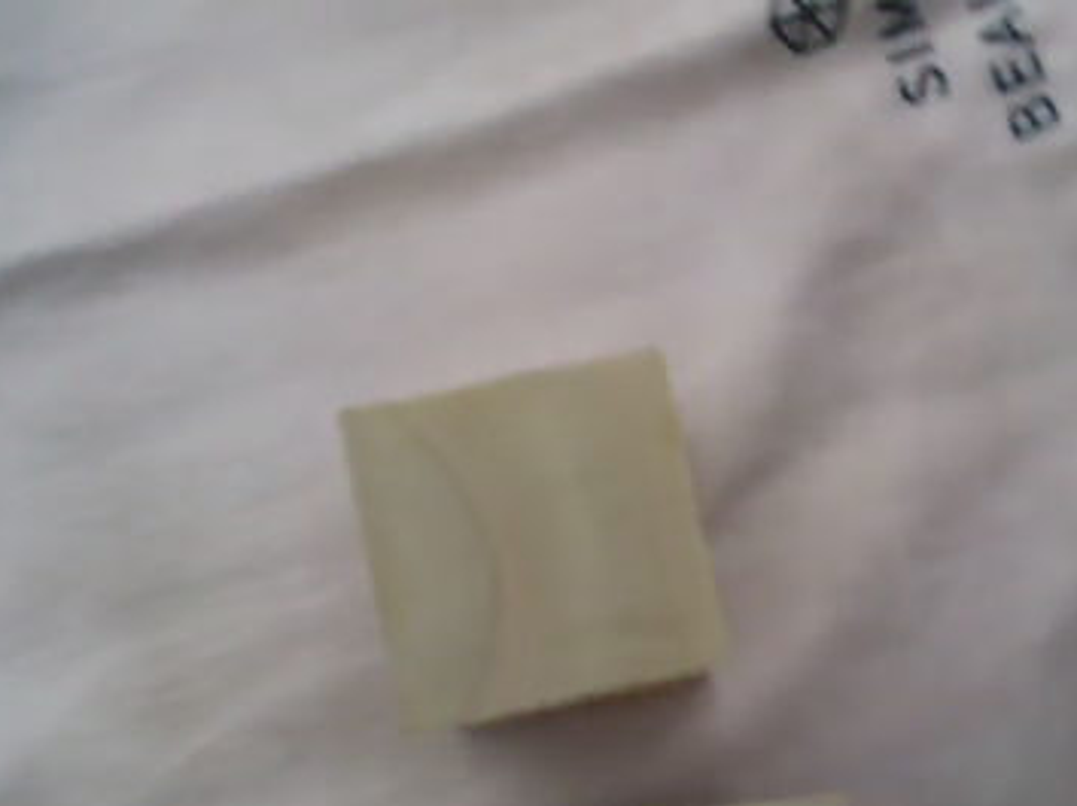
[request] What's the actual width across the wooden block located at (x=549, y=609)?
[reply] 58 mm
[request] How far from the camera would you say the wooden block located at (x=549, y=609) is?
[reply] The camera is 245 mm from the wooden block located at (x=549, y=609).
